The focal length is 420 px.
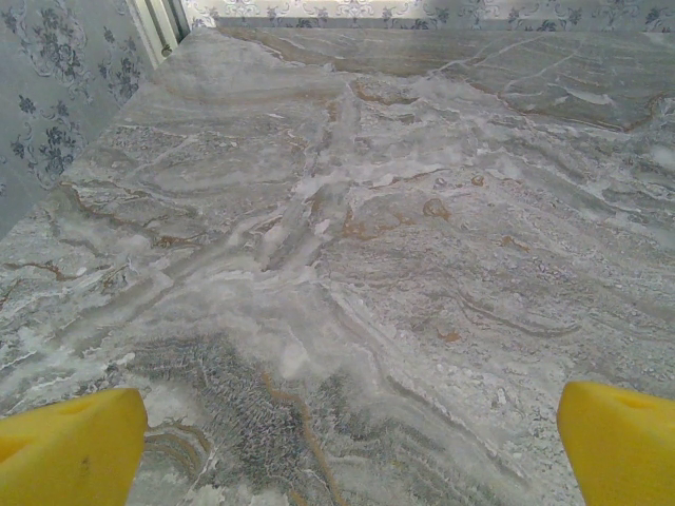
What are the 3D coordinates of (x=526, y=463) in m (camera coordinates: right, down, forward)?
(0.064, 0.073, 0.142)

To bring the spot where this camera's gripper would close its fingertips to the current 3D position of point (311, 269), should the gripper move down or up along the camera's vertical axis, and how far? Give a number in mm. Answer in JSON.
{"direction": "up", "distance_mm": 27}

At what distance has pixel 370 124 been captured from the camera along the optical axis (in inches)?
10.88

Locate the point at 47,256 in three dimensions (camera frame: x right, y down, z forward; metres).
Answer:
(-0.158, 0.002, 0.220)

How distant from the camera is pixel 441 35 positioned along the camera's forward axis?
0.35 meters

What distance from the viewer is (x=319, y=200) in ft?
0.77

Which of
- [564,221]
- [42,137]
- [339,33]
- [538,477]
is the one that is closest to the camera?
[538,477]

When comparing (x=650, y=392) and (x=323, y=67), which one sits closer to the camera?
(x=650, y=392)

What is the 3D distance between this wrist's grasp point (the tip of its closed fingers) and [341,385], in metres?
0.07

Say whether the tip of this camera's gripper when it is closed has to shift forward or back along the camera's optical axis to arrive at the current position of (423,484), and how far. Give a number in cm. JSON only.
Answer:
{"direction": "forward", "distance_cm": 4.8}

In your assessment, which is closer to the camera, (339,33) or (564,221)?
(564,221)

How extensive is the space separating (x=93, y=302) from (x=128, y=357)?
41 millimetres

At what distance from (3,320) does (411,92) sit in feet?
0.91

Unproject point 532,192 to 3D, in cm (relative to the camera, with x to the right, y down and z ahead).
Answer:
(10.4, -3.4, 22.6)

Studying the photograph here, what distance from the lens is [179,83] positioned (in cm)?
33.1

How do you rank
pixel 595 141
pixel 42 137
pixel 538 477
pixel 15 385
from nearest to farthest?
pixel 538 477 → pixel 15 385 → pixel 595 141 → pixel 42 137

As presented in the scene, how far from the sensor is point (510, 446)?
146 mm

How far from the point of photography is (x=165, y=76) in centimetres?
34.1

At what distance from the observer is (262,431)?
0.509ft

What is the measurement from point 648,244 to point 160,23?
444 mm

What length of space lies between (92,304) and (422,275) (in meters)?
0.16

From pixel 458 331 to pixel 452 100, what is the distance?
182 millimetres

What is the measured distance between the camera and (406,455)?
147mm

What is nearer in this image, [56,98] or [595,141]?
[595,141]

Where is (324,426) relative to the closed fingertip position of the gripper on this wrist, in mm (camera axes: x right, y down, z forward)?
(-8, 30, 62)

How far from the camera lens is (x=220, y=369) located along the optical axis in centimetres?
17.2

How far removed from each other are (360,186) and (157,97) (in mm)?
193
